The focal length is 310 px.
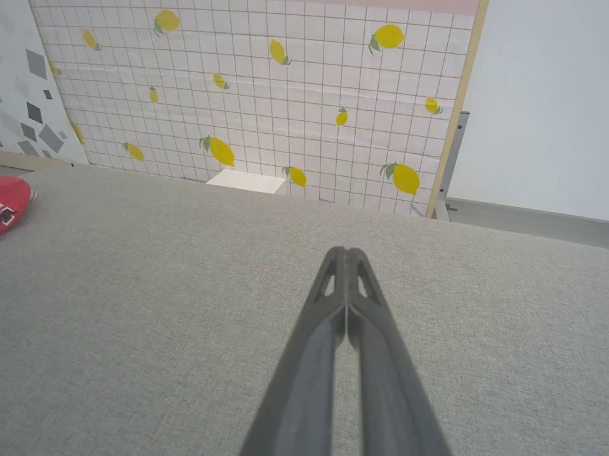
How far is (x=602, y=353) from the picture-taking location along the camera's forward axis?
23.9 cm

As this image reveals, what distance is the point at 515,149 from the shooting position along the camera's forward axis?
92.0cm

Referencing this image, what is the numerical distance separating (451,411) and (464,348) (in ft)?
0.188

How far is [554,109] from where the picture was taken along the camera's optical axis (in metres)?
0.831

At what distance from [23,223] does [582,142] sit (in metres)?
1.291

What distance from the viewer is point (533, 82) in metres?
0.813

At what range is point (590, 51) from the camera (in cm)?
73.2

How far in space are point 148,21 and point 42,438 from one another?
0.999 m

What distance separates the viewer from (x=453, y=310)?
0.911 feet

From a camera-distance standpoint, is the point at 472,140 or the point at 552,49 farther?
the point at 472,140

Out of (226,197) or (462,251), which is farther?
(226,197)

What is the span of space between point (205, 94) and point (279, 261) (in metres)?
0.789

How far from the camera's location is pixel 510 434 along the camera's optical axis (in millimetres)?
191

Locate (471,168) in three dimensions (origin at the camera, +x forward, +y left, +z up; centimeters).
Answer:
(99.5, -56.2, 19.9)

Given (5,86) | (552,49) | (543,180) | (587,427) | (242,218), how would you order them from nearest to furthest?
(587,427), (242,218), (552,49), (543,180), (5,86)

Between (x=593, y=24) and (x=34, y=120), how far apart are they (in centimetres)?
181.5

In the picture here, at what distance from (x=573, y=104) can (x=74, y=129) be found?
163.2 cm

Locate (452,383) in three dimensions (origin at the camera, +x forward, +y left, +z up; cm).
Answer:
(22.0, -11.0, -11.6)

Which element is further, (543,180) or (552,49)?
(543,180)

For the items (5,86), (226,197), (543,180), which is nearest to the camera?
(226,197)

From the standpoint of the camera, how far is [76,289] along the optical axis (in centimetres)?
30.4

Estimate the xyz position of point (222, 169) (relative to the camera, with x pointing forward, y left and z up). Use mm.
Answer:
(1078, 271, 196)

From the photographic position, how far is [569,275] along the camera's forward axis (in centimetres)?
32.3
